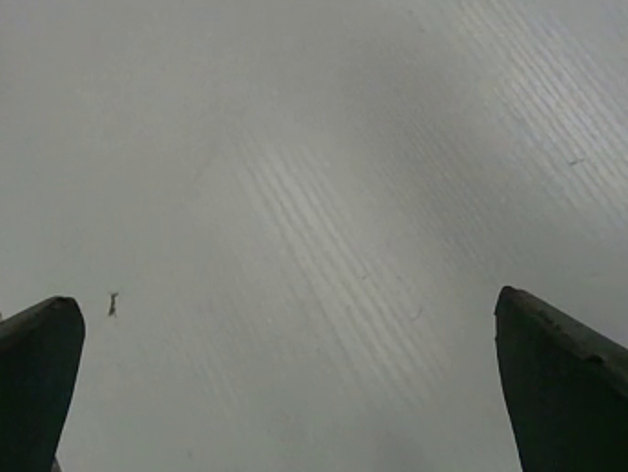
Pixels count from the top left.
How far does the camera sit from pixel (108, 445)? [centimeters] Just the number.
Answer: 35
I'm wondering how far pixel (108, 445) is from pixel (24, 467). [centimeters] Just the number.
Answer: 25
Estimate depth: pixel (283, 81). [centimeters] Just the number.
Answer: 33
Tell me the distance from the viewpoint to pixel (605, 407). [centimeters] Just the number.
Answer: 9
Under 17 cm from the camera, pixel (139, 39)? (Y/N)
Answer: N
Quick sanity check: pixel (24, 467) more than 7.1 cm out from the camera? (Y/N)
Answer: Y
